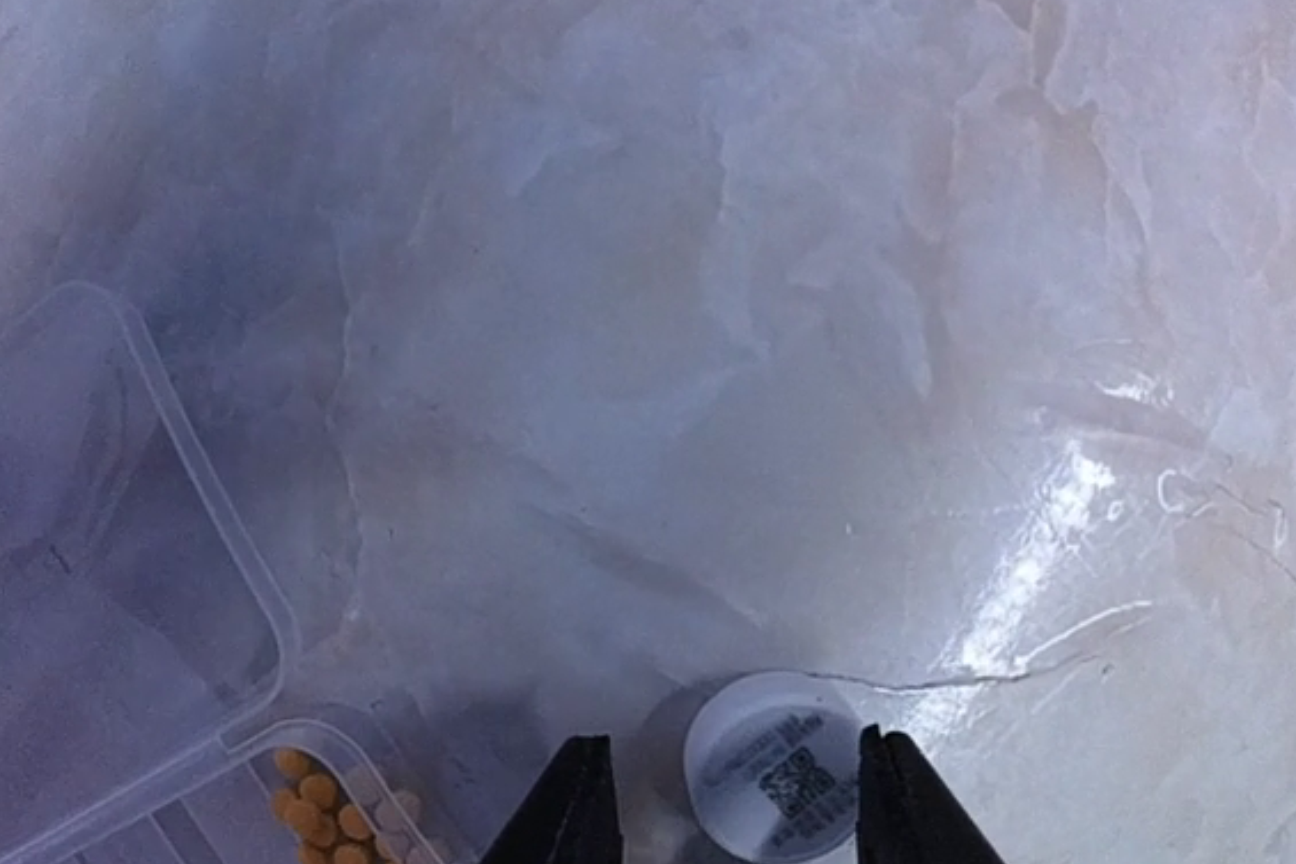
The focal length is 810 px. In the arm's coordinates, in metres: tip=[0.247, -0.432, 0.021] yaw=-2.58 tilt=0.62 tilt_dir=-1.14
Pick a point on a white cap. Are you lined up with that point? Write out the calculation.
White cap: at (774, 743)
Going straight down, the gripper lands at: (736, 765)
Offset right in the picture ≈ 0.005 m
Offset up in the picture ≈ 0.003 m
Picture right, in the arm's axes = (cos(yaw), sin(yaw)) = (cos(-2.58), sin(-2.58)) = (-0.846, -0.533)
Picture up, in the arm's axes = (-sin(yaw), cos(yaw)) = (0.533, -0.846)
Move = offset right × picture right + offset up × picture up = 0.005 × (-0.846, -0.533) + 0.003 × (0.533, -0.846) = (-0.003, -0.005) m
Target = tip + move = (0.247, -0.432) + (-0.003, -0.005) = (0.244, -0.437) m
Distance to move = √((-0.003)² + (-0.005)²) = 0.006 m
Lined up (within 0.02 m)? 0.006 < 0.02, so yes
